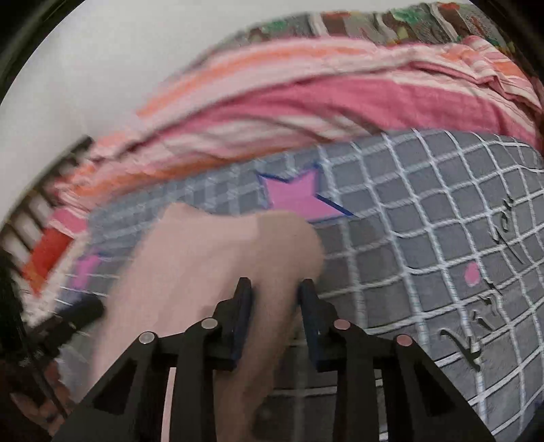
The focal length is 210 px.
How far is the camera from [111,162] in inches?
15.49

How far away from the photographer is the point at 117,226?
1.205 feet

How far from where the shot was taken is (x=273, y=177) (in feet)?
0.844

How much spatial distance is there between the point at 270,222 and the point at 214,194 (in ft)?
0.511

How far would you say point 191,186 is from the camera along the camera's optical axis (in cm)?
31.3

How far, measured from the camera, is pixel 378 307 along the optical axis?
0.131 meters

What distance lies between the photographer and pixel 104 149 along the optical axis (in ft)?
1.256

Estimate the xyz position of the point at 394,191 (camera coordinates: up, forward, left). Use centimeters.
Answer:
(4.3, 19.5, -12.6)

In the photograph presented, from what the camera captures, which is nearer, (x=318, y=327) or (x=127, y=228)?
(x=318, y=327)

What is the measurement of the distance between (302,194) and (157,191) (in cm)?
27.8

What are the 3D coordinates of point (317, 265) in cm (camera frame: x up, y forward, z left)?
(-2.4, 14.6, -2.9)

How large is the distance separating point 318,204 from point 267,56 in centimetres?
23.7

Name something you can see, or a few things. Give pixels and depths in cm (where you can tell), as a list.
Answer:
- blanket [408,238]: 16.0 cm
- garment [204,258]

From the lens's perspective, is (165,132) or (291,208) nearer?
(291,208)

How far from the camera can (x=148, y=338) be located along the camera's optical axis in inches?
2.55

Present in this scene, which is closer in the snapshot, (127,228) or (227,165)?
(227,165)

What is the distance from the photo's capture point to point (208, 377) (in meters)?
0.055

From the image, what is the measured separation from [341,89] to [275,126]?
105 mm
